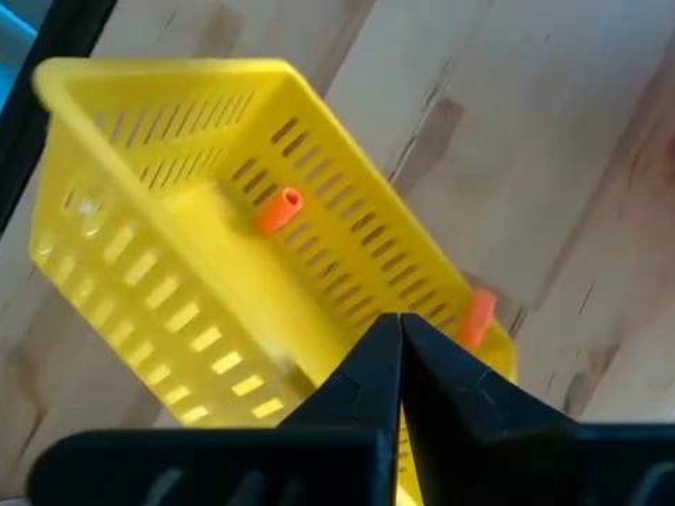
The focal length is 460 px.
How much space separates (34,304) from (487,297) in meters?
0.194

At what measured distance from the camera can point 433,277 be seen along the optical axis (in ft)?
0.589

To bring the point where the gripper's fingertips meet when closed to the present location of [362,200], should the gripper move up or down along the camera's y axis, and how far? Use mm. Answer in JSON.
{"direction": "up", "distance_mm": 39}

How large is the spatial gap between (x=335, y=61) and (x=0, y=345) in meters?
0.192

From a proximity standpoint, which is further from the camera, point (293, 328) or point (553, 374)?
point (553, 374)

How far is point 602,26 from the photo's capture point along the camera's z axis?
19.2 cm

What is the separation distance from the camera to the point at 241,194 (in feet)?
0.622

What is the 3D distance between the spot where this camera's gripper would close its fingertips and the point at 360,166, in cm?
8.3

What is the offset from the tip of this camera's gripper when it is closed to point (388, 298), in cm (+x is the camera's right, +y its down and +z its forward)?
(0.5, 0.0, 8.0)

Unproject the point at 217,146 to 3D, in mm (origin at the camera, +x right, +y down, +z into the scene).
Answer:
(-45, -40, 174)

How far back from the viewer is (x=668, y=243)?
200mm

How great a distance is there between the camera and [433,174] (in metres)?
0.197

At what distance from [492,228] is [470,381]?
0.143m

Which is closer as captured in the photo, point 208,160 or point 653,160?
point 208,160

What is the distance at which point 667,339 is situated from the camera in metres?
0.205

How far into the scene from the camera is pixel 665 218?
0.199 metres

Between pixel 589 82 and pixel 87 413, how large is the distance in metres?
0.268

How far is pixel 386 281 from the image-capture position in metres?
0.186

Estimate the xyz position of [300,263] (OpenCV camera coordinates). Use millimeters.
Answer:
(-15, 4, 194)

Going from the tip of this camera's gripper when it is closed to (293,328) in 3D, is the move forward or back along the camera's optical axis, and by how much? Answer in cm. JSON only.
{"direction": "forward", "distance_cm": 7.5}

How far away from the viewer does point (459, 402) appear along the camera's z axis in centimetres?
6.3

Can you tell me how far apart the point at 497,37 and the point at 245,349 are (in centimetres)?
16.8

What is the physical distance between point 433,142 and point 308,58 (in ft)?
0.211

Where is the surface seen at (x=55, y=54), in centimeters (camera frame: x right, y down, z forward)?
(-11.7, -8.3, 19.4)

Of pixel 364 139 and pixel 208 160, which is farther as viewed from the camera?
pixel 364 139
